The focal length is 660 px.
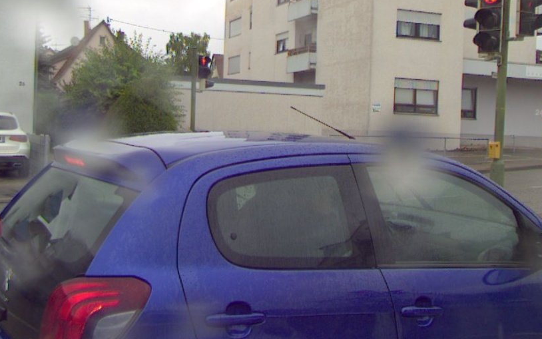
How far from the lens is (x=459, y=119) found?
34355 mm

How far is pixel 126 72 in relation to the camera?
17.4 m

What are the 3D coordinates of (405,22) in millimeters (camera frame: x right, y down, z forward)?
(6138, -6559, 30734)

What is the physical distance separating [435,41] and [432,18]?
108cm

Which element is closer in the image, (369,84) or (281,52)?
(369,84)

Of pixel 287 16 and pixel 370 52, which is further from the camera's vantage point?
pixel 287 16

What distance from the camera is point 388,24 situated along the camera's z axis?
30137 millimetres

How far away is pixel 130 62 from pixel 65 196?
15429 mm

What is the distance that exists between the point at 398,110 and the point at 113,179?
1155 inches

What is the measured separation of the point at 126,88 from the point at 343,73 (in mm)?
16769

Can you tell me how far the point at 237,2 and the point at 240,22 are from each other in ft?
5.72

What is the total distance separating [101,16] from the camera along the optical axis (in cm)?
6192

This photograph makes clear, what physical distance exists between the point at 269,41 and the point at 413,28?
1055 centimetres

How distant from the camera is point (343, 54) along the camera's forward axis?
31.5 meters

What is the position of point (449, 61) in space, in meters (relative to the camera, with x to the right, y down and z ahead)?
(8.29, -4.91, 31.61)

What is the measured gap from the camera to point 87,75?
704 inches

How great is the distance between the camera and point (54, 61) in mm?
67964

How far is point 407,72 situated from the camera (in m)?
30.7

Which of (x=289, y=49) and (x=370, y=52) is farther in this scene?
(x=289, y=49)

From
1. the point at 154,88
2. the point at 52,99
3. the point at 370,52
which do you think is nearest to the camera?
the point at 154,88

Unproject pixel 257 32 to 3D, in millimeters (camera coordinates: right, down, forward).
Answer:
(-893, -8172, 40556)

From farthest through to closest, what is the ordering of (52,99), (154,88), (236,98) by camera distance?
(52,99), (236,98), (154,88)

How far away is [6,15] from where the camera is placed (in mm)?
19635
